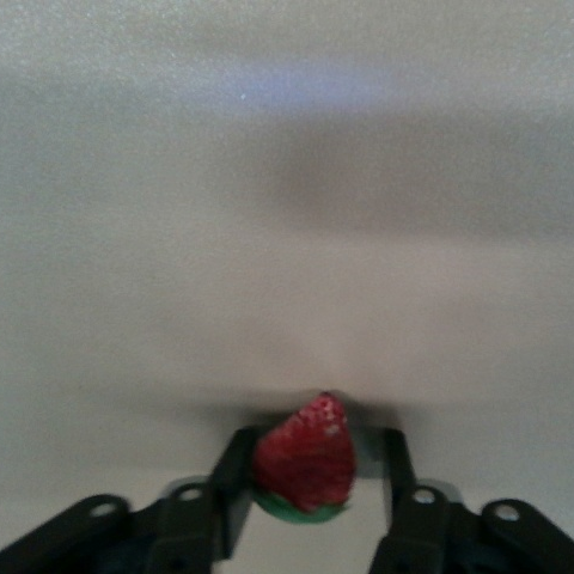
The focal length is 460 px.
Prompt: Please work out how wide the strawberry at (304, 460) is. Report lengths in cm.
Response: 3.0 centimeters

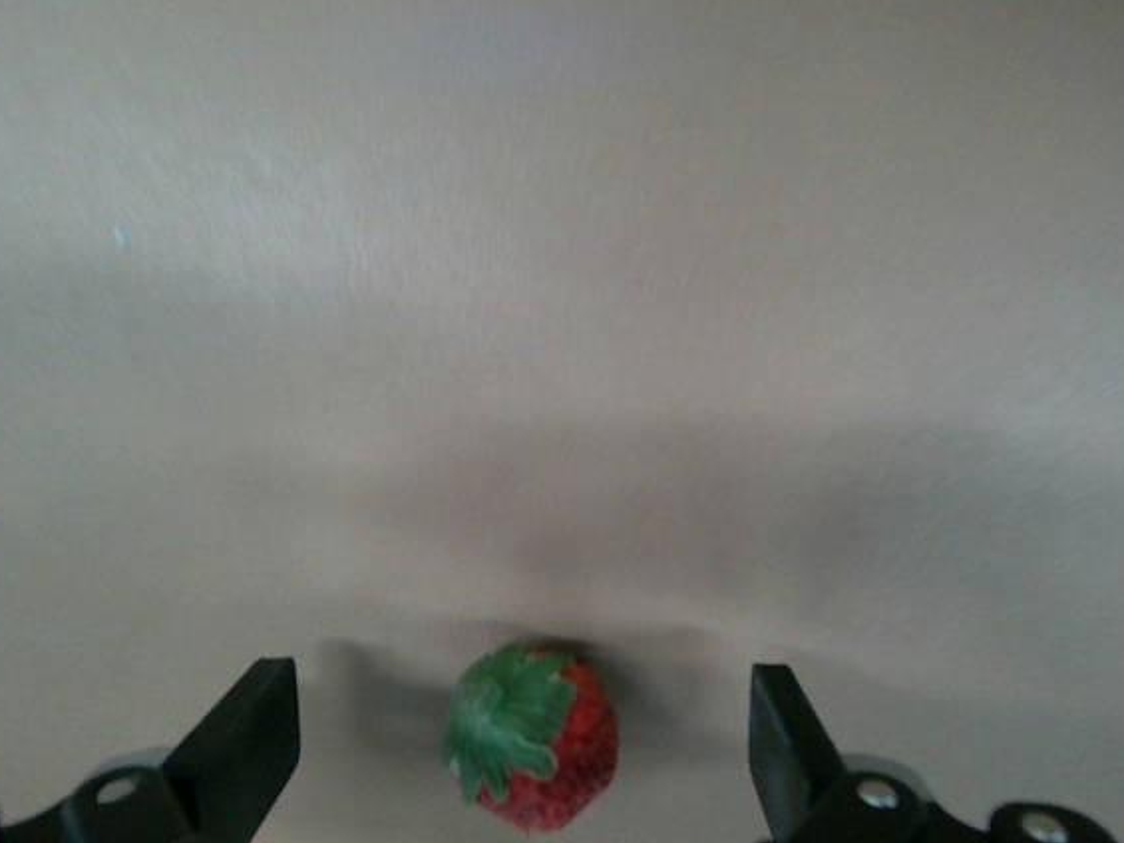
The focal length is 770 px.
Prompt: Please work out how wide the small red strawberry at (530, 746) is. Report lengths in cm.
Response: 3.4 centimeters

